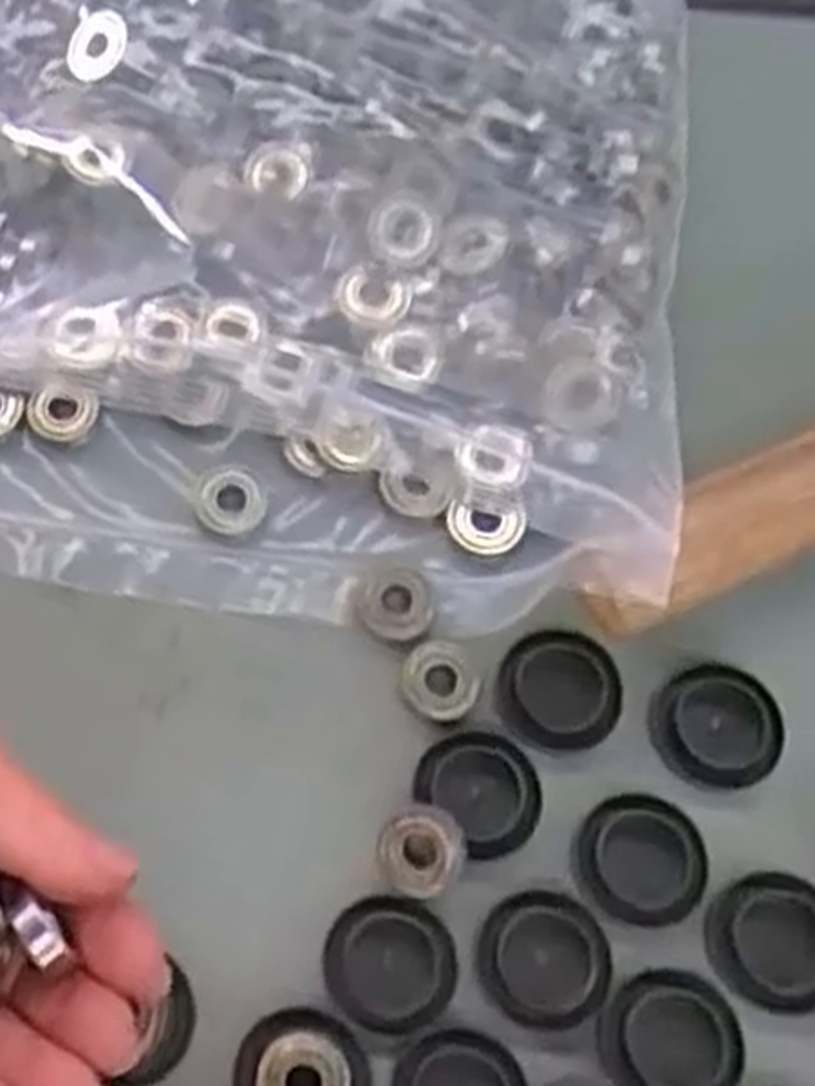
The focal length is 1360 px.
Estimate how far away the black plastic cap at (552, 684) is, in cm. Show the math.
Opposite edges: (497, 691), (622, 691)
Physical size ≈ 3.3 cm
Apparent size = 622 - 497 = 125 px
Depth = focal length * physical size / apparent size = 1360 * 3.3 / 125 = 35.9 cm
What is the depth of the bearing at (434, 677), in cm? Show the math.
Opposite edges: (439, 640), (439, 724)
Physical size ≈ 2.3 cm
Apparent size = 724 - 640 = 84 px
Depth = focal length * physical size / apparent size = 1360 * 2.3 / 84 = 37.2 cm
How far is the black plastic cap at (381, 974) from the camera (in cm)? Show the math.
Opposite edges: (389, 896), (389, 1035)
Physical size ≈ 3.4 cm
Apparent size = 1035 - 896 = 139 px
Depth = focal length * physical size / apparent size = 1360 * 3.4 / 139 = 33.3 cm
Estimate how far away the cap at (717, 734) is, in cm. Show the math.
Opposite edges: (650, 726), (783, 726)
Physical size ≈ 3.5 cm
Apparent size = 783 - 650 = 133 px
Depth = focal length * physical size / apparent size = 1360 * 3.5 / 133 = 35.8 cm
